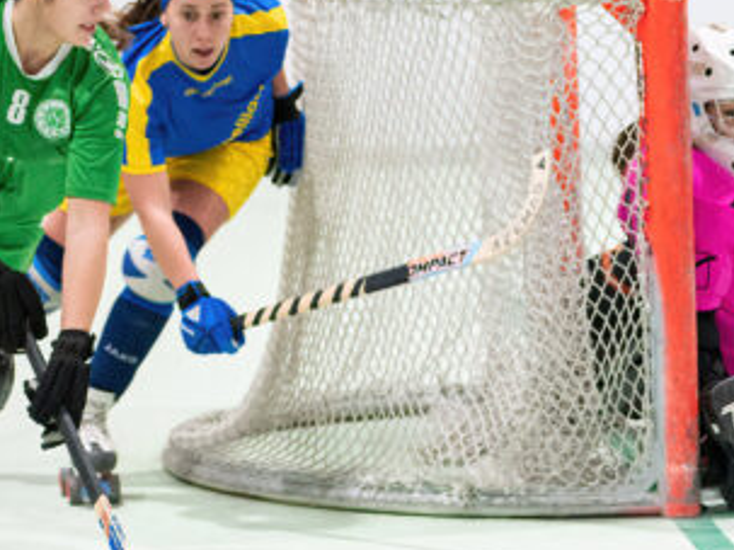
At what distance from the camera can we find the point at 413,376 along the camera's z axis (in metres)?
8.80

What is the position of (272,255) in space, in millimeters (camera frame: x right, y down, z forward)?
(-314, -64, 14813)

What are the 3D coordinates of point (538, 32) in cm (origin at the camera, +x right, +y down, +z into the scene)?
(32, -46, 839)

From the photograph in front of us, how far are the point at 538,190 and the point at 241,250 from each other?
267 inches

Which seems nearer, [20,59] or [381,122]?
[20,59]

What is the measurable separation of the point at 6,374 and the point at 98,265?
0.32 m

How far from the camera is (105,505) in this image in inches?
268

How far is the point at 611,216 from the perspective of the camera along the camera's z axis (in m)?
8.51

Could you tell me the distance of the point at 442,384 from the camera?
8704mm

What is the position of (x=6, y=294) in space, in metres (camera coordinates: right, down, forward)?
(-0.56, 0.03, 6.90)

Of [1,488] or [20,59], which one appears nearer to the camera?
[20,59]

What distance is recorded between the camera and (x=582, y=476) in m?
8.45

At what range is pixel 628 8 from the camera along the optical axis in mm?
8216

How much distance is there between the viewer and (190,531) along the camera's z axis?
327 inches

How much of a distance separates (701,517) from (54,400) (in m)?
1.83

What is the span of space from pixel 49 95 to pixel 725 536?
1.59m

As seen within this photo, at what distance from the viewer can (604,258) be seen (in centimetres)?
846

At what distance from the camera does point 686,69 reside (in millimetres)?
8286

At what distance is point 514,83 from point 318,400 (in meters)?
1.10

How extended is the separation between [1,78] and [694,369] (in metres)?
1.72
